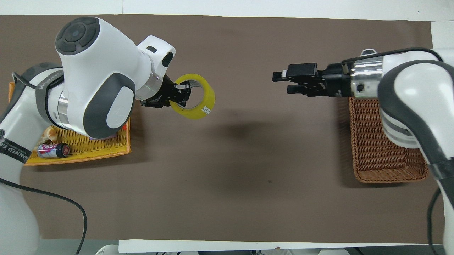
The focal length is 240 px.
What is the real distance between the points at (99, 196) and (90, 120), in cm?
57.4
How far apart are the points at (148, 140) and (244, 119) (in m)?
0.343
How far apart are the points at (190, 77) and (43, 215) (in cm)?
69.3
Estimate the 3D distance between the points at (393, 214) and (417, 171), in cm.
16.3
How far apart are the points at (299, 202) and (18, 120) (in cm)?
78.3
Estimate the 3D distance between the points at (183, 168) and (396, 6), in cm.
96.8
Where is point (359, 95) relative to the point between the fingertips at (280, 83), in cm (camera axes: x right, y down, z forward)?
13.0, 4.7, -12.4
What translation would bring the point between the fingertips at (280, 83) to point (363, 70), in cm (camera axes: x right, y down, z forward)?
12.5, 0.3, -14.5
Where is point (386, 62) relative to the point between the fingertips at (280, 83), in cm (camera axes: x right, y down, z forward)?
15.7, -0.6, -16.4
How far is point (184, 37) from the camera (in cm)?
88.1
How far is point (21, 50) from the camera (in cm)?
88.2
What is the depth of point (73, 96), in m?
0.348
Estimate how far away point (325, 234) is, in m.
0.819
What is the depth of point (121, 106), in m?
0.384
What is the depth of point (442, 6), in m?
0.887
